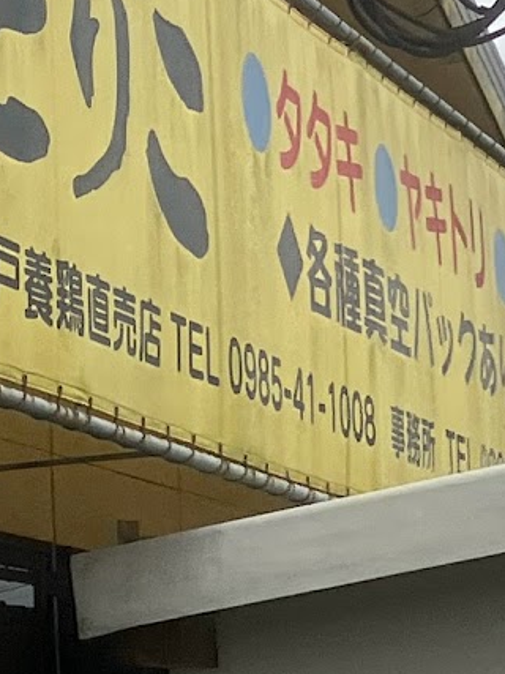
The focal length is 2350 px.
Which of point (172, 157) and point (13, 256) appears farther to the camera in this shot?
point (172, 157)

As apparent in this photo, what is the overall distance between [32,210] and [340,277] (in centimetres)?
275

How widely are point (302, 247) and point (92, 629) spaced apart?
2.02 meters

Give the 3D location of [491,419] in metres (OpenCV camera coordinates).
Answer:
(1.13, 0.39, 11.21)

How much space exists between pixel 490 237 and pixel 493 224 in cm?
10

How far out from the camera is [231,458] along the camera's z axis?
7998 mm

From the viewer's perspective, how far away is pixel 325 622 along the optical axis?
717 centimetres

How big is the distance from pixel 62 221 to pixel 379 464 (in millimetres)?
3029

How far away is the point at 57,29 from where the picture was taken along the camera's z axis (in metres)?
6.89

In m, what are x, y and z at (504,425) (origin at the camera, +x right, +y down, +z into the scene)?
(1.21, 0.43, 11.42)

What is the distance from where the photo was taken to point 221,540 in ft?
23.0

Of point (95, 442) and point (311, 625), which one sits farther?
point (95, 442)

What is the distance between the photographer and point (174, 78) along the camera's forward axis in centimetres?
772

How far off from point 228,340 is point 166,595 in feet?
4.10

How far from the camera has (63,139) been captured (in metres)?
6.89

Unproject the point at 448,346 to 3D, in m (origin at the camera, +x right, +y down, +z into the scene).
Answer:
(0.87, 0.04, 10.55)

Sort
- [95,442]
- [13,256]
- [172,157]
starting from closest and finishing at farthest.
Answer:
[13,256] < [172,157] < [95,442]

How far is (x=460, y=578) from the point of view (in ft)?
22.9

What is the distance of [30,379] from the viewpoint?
652cm

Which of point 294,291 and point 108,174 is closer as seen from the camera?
point 108,174

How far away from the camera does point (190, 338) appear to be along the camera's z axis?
7725 mm

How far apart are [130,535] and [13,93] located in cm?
438

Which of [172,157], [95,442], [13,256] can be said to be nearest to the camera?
[13,256]
